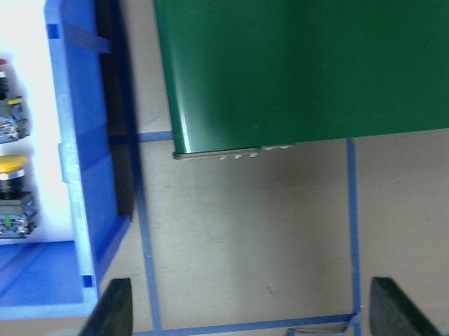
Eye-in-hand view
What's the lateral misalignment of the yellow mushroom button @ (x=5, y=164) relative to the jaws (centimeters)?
22.2 centimeters left

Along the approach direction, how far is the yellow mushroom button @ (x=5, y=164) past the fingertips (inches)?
roughly 8.4 inches

